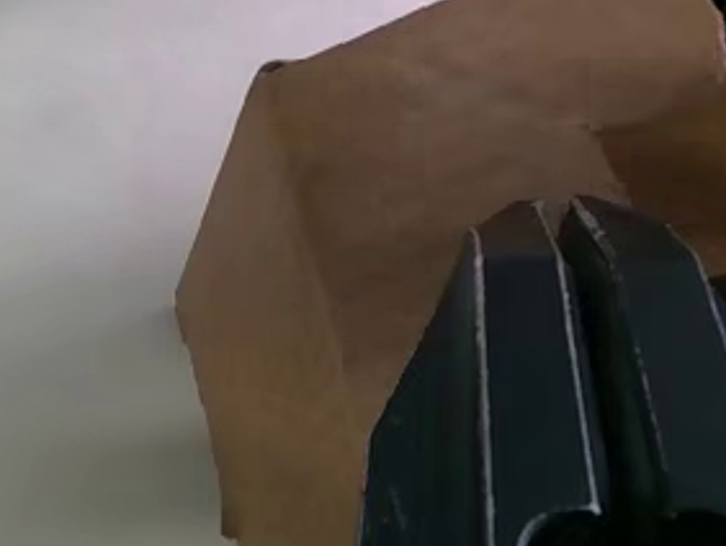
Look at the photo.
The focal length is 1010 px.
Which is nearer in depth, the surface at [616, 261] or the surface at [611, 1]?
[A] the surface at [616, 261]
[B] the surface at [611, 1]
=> [A]
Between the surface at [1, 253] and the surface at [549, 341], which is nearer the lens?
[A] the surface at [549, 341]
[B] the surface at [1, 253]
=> [A]
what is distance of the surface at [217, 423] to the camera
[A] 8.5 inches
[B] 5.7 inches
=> [B]
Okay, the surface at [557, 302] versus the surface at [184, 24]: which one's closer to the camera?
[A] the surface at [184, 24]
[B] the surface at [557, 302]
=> [B]
